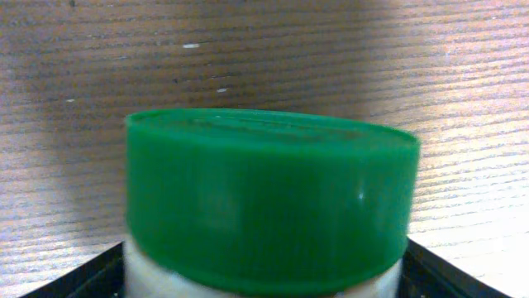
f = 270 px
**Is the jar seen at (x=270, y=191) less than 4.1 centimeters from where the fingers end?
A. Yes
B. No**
A.

